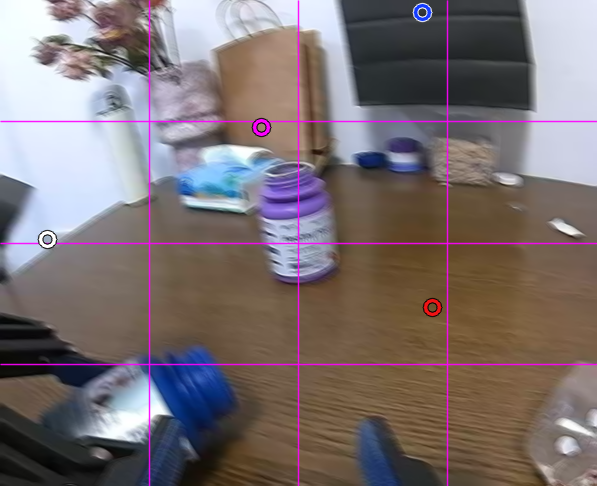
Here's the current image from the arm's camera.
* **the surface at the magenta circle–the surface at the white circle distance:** 107.9 cm
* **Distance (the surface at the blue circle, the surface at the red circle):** 38.7 cm
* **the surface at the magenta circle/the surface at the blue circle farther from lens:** The surface at the magenta circle
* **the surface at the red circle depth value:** 29.7 cm
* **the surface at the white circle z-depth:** 126.8 cm
